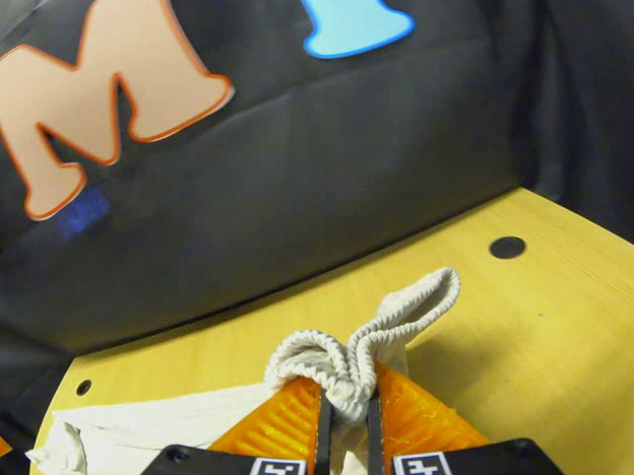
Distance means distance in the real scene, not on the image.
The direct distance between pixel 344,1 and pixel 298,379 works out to 20.6 inches.
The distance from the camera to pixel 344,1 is 14.3 inches.
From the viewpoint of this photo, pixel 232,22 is 14.0 inches away.
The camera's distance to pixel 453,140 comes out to 18.6 inches.
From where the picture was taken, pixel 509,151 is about 19.7 inches away.
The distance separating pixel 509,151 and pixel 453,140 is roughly 5.2 inches.
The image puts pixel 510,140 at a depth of 19.3 inches.
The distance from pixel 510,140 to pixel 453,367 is 17.9 inches.
